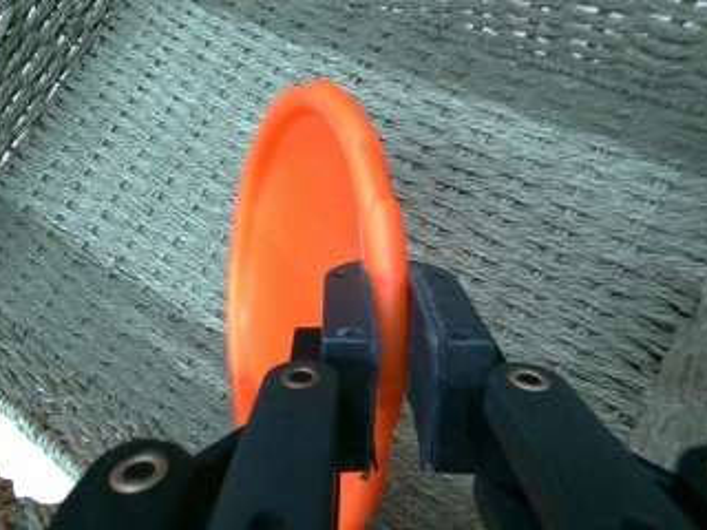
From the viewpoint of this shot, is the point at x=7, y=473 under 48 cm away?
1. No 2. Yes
2. Yes
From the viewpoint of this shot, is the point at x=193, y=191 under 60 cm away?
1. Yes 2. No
1. Yes
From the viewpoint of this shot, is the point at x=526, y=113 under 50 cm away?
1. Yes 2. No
1. Yes
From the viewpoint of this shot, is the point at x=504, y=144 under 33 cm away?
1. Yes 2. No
1. Yes
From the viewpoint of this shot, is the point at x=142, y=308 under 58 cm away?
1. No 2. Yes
2. Yes
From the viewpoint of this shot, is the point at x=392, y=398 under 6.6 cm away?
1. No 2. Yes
1. No
